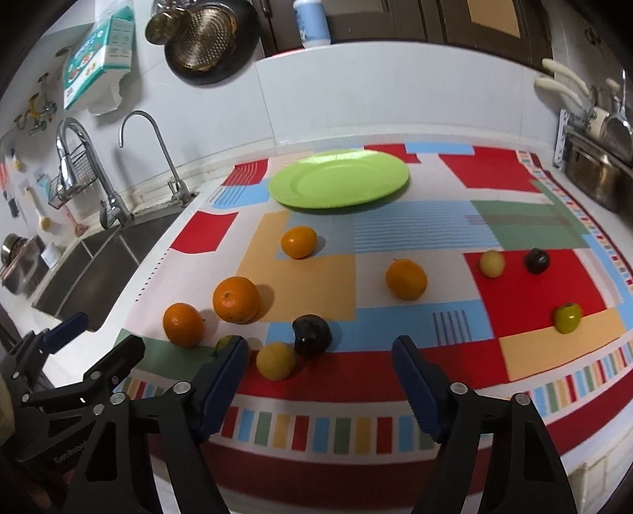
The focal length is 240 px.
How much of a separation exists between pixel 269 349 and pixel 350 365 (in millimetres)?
58

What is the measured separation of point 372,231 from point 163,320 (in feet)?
0.76

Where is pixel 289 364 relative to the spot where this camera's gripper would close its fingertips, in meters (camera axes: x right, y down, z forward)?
(-0.022, 0.025, 0.025)

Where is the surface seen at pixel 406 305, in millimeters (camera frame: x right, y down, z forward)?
(71, 27, 189)

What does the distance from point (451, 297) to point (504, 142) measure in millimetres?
475

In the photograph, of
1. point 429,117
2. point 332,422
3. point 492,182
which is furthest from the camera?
point 429,117

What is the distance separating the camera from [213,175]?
1.716ft

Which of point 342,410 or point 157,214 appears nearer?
point 342,410

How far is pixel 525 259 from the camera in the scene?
0.613 feet

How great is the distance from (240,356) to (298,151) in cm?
47.6

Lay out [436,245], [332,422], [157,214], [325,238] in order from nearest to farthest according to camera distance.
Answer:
1. [332,422]
2. [436,245]
3. [325,238]
4. [157,214]

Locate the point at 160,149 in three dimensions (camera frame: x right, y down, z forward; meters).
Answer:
(-0.422, -0.324, 0.482)

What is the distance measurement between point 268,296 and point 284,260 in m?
0.05

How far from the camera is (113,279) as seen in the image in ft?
1.16

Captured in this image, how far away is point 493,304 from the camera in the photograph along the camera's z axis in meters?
0.17

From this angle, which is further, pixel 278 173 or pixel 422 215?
pixel 278 173

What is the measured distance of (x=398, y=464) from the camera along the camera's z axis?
0.11m

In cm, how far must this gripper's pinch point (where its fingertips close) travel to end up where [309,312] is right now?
7.3

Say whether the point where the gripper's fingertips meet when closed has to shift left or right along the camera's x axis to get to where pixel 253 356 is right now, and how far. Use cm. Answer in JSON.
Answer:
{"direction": "left", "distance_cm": 5.4}

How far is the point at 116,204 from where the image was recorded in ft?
1.62

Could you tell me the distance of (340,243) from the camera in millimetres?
260

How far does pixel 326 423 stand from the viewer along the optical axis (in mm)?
135

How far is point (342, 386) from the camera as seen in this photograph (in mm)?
153

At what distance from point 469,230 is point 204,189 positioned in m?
0.53

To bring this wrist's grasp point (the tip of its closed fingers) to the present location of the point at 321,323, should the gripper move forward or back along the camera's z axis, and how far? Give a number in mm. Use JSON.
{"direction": "forward", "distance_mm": 38}

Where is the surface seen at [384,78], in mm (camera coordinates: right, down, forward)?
(126, -377, 351)

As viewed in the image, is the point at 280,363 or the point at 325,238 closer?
the point at 280,363
